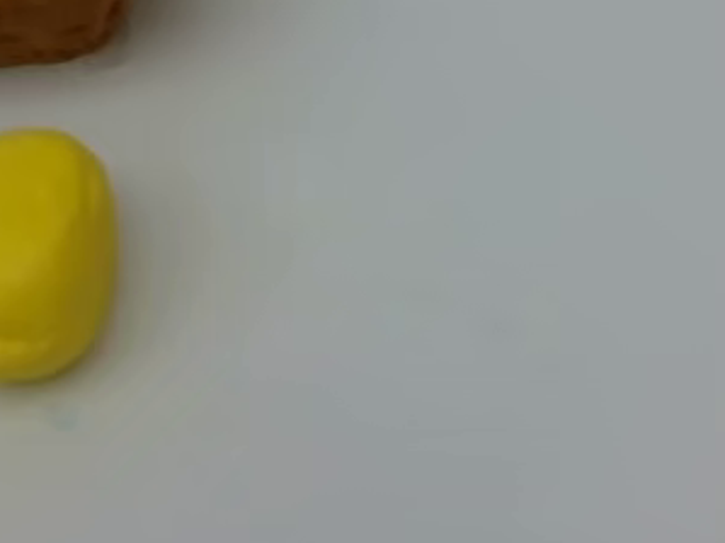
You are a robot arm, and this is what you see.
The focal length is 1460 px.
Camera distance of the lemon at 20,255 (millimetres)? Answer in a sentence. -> Relative to the camera, the lemon at 20,255 sits at a depth of 413 millimetres.
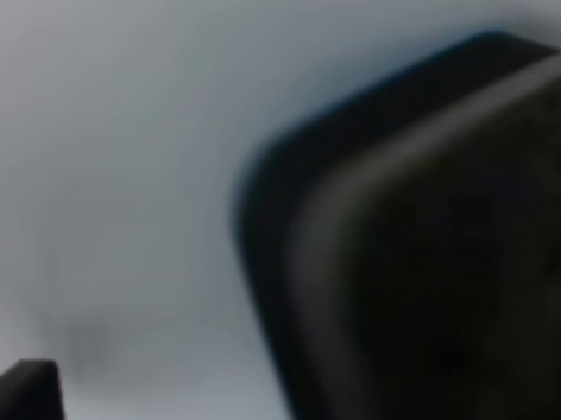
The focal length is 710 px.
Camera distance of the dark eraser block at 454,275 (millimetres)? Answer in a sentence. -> Relative to the camera, the dark eraser block at 454,275 sits at a depth of 93 millimetres.
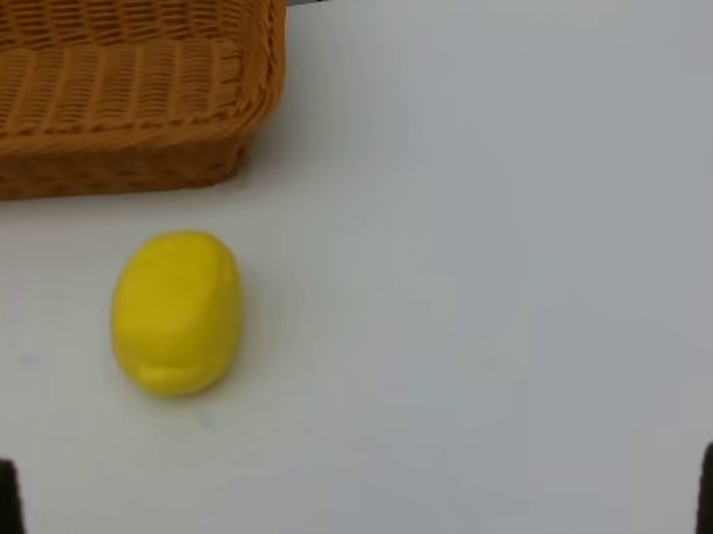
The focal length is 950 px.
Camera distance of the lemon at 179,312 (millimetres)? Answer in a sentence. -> Relative to the camera, the lemon at 179,312 sits at a depth of 418 millimetres.
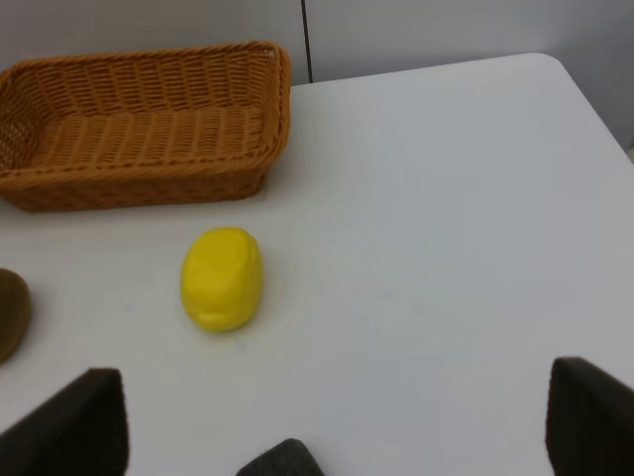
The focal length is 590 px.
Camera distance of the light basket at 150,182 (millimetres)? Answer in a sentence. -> Relative to the camera, the light basket at 150,182 sits at a depth of 515 millimetres.
